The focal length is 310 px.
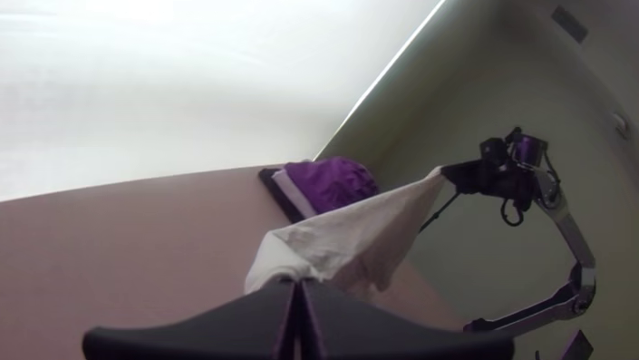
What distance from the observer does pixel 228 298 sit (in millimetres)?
424

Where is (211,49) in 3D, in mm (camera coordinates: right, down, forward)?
(-208, -262, 556)

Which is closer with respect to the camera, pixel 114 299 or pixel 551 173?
pixel 114 299

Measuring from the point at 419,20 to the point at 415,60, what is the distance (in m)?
0.265

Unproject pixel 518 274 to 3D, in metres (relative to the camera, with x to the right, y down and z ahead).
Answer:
(1.263, 0.556, 1.606)

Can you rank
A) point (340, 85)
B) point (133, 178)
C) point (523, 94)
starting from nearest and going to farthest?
point (133, 178) → point (340, 85) → point (523, 94)

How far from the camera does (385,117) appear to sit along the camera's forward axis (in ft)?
5.241

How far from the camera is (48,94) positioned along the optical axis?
0.338 metres

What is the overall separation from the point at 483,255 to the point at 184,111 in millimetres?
1846

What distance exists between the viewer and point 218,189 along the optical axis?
23.74 inches

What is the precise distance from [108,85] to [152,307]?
0.372 m

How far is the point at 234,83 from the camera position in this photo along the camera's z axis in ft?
2.211

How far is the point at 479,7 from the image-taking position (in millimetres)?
1345

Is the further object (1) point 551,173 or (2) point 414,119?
(2) point 414,119

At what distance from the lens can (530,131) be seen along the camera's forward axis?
157.5cm

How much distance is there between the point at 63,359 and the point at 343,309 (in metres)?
0.343

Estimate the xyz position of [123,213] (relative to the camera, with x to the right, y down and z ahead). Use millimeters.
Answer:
(-297, 47, 408)

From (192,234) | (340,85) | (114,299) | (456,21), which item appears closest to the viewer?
(114,299)

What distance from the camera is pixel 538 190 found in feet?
1.588

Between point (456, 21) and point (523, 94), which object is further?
point (523, 94)

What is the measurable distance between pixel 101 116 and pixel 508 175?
733 mm

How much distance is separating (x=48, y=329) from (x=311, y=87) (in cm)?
86.7

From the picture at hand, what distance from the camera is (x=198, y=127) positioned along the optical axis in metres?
0.690
